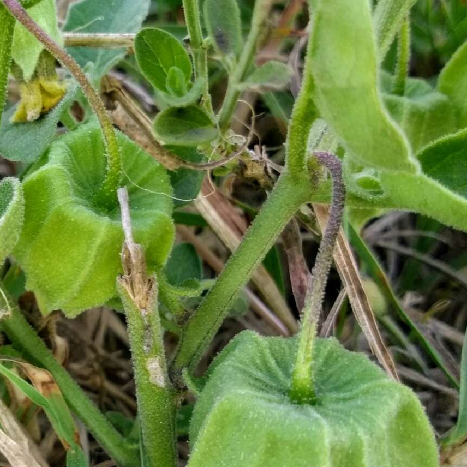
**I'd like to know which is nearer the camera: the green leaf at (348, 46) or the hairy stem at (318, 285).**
The green leaf is nearer the lens.

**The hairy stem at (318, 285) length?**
It comes to about 27 mm.

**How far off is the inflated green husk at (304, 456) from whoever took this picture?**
Looks like 147 mm.

